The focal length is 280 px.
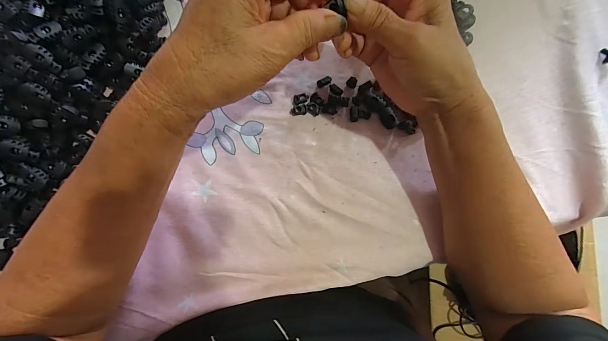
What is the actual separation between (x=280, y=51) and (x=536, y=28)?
1.060 feet

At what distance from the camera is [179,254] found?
0.911 ft

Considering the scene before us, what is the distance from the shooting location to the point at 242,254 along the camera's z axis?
0.280 meters

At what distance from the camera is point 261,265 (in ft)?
0.917

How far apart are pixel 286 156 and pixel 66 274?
19.7 centimetres

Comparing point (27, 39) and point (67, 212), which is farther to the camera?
point (27, 39)

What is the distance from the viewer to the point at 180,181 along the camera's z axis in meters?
0.281

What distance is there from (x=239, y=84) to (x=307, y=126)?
13.6 cm

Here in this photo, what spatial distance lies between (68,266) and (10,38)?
215 millimetres

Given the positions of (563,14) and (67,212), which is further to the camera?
(563,14)

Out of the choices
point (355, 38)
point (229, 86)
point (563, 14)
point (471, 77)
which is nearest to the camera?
point (229, 86)

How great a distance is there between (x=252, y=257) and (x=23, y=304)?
0.167 metres

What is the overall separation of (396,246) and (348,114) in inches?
5.79

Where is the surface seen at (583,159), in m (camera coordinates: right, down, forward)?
(0.293, -0.012, 0.299)

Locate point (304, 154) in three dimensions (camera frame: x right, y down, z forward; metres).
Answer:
(0.001, -0.016, 0.292)

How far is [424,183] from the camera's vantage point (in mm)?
294

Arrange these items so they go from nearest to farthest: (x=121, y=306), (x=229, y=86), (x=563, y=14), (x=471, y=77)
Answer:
(x=229, y=86) → (x=471, y=77) → (x=121, y=306) → (x=563, y=14)

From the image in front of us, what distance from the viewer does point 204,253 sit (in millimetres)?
276

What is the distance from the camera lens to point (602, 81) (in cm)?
31.6

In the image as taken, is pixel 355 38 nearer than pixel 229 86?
No

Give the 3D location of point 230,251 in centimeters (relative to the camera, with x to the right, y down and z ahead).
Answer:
(-7.5, 8.2, 27.9)

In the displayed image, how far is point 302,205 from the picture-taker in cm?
28.7

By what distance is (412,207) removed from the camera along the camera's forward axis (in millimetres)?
293
